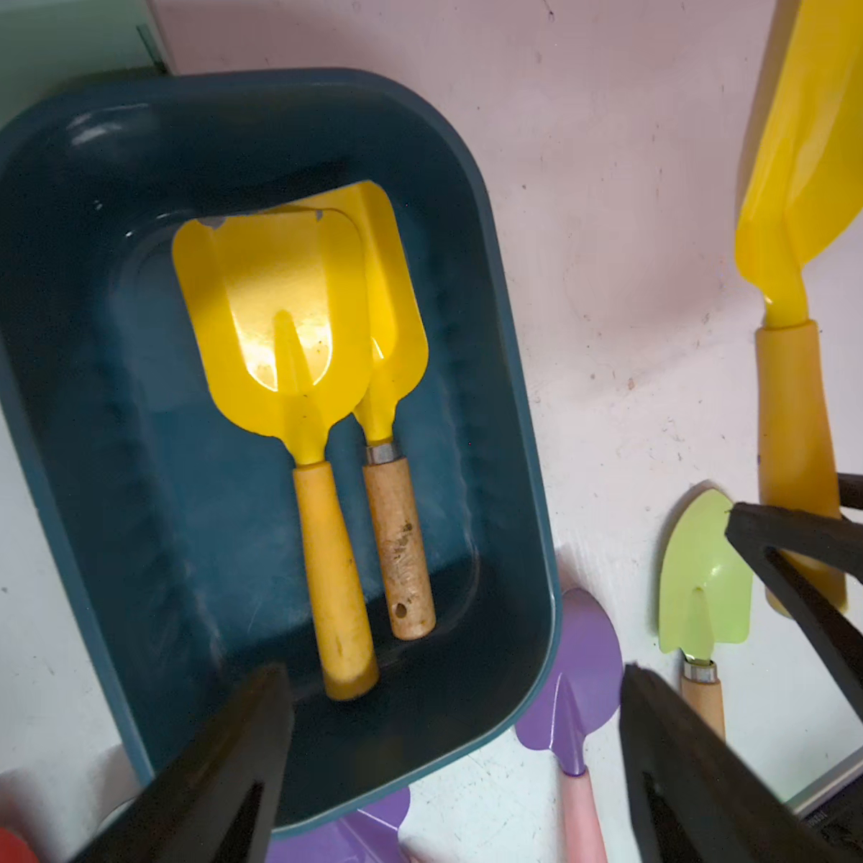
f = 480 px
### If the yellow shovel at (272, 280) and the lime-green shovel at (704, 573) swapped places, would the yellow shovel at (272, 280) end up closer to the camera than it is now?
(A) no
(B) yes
(A)

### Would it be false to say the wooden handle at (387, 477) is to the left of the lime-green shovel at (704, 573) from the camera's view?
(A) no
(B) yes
(A)

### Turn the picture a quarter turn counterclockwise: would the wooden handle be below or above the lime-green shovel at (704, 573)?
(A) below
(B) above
(A)

